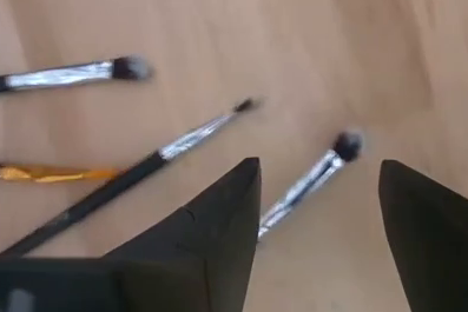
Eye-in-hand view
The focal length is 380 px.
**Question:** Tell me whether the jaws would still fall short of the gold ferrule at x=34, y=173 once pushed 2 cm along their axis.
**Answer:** yes

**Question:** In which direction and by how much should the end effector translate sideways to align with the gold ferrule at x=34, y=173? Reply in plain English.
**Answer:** Approximately 11.0 cm left.

